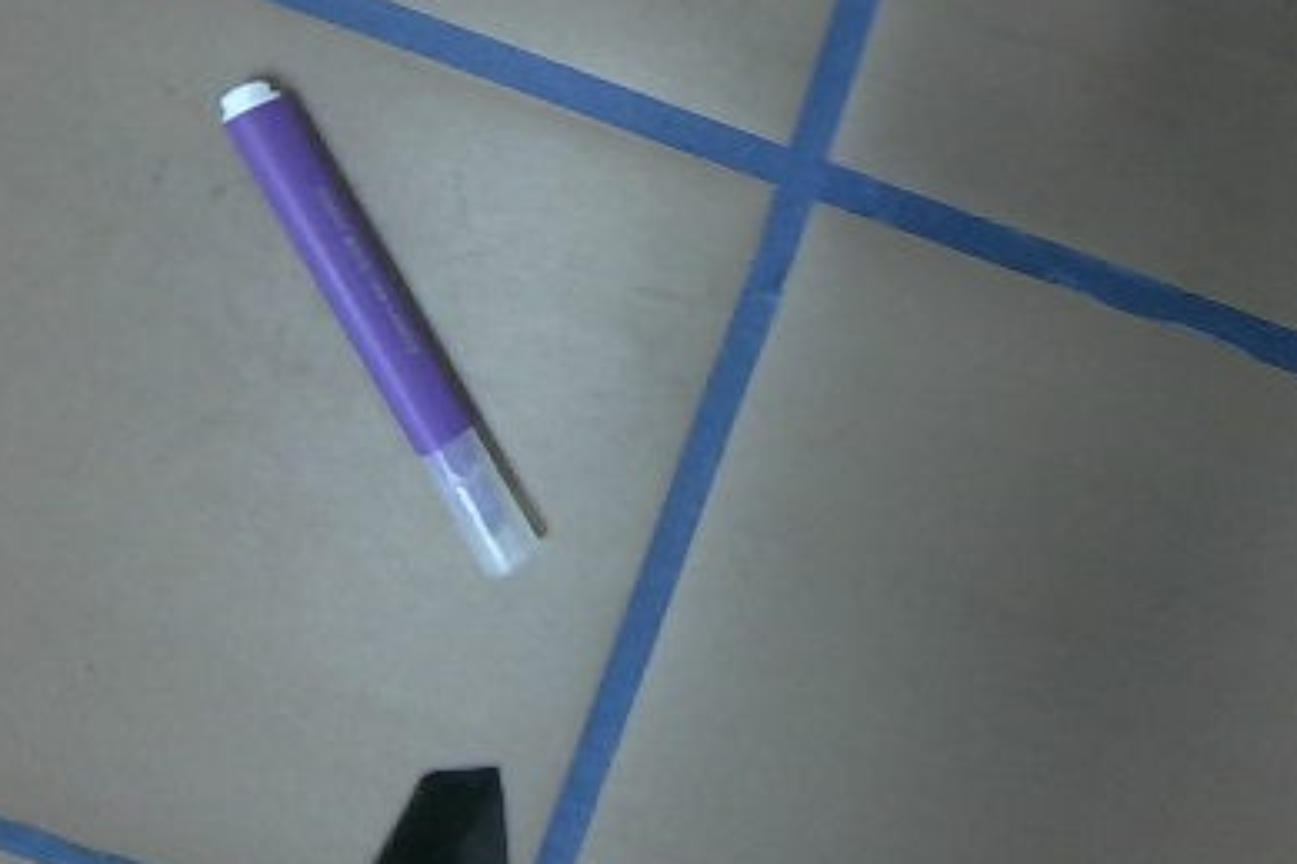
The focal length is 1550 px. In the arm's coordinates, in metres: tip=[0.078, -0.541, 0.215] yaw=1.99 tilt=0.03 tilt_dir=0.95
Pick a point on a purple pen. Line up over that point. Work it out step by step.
Purple pen: pixel (281, 148)
Going straight down, the gripper lands at: (892, 344)
Error right in the picture ~ -0.145 m
Error up in the picture ~ 0.053 m
Picture right, in the arm's axes = (cos(yaw), sin(yaw)) = (cos(1.99), sin(1.99)) = (-0.407, 0.913)
Picture up, in the arm's axes = (-sin(yaw), cos(yaw)) = (-0.913, -0.407)
Move = error right * picture right + error up * picture up = -0.145 * (-0.407, 0.913) + 0.053 * (-0.913, -0.407) = (0.011, -0.154) m
Target = tip + move = (0.078, -0.541) + (0.011, -0.154) = (0.089, -0.695) m
Length of the move = sqrt(0.011**2 + (-0.154)**2) = 0.154 m
Lined up already (within 0.02 m)? 0.154 >= 0.02, so no
